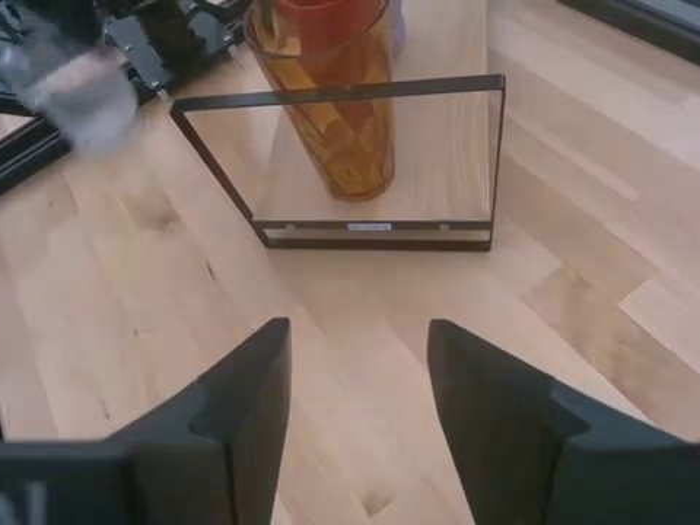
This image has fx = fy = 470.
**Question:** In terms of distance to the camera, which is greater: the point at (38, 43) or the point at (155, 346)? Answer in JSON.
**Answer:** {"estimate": "point at (155, 346)"}

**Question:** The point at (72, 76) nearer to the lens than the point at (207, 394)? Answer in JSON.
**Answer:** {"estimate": false}

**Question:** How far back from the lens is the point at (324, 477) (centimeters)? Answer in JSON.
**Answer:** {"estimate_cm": 34.2}

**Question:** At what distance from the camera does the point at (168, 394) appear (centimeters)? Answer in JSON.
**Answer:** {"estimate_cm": 39.7}

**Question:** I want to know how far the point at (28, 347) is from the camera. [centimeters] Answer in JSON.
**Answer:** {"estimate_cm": 44.9}

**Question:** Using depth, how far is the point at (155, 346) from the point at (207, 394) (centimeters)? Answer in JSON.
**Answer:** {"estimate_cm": 39.2}

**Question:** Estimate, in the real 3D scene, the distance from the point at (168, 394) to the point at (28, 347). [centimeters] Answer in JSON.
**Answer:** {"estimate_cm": 17.2}

